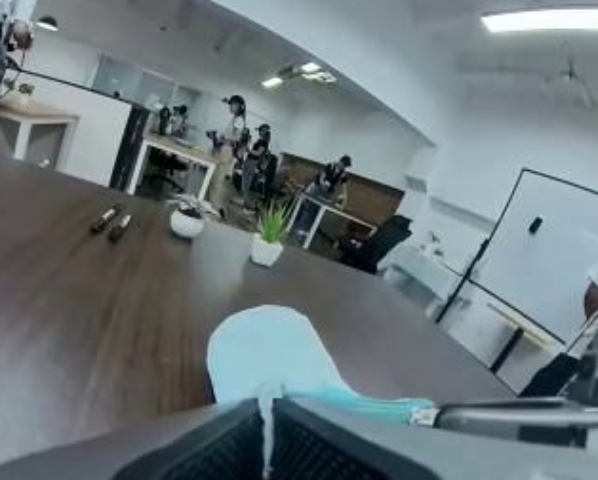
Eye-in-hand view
Which has the larger depth value, the spot at <143, 33> or the spot at <37, 322>? the spot at <143, 33>
Distance of the spot at <75, 117> relative to the spot at <336, 301>? 2491 millimetres
what is the distance from camera to the spot at <435, 279> minus the distance to the spot at <343, 309> 2183 millimetres
In this photo, does the spot at <336, 301> lie less than 200 millimetres from the point the shot was taken from? no
What's the as-the-crow-flies distance from the spot at <343, 309> to the spot at <435, 279>? 2526 millimetres
Estimate the distance that separates the spot at <143, 33> and the spot at <37, 322>. 5507 millimetres
Tell me the distance from the viewpoint to the spot at <75, 117>. 1801 millimetres
The spot at <101, 197> is how far from the camera? 496 millimetres
